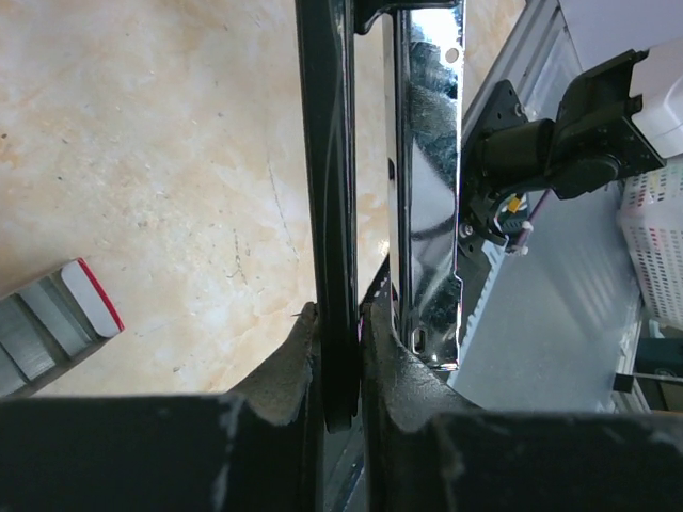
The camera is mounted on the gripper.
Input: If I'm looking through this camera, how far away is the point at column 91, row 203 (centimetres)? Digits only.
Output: 21.0
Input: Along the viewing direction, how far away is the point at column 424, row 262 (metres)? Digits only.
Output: 0.119
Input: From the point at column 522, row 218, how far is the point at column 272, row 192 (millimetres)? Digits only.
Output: 319
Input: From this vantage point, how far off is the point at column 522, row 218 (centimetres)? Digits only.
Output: 49.4
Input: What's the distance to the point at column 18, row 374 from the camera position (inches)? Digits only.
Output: 7.2
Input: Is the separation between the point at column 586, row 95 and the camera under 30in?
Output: yes
